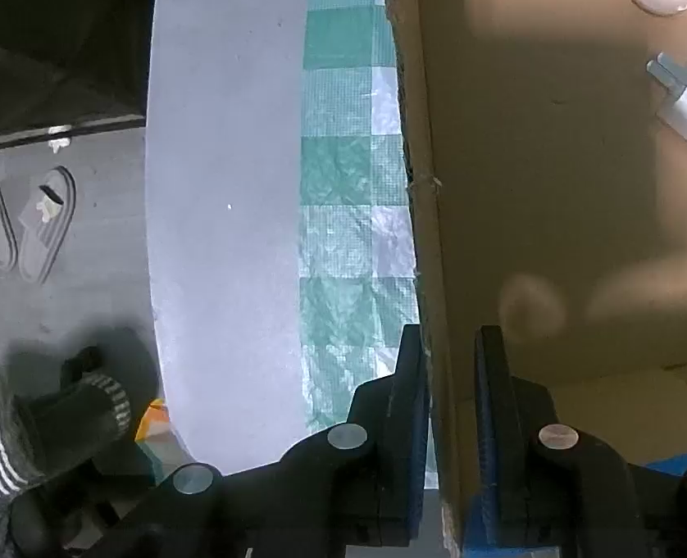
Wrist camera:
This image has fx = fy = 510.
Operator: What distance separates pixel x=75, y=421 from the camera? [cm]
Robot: 80.1cm
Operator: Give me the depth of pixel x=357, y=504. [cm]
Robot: 7.7cm
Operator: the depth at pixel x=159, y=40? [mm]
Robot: 222mm
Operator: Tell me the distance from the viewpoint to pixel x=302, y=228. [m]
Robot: 0.214m
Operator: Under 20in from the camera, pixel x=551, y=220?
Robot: yes
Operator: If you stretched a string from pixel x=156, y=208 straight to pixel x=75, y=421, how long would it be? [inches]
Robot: 30.0in
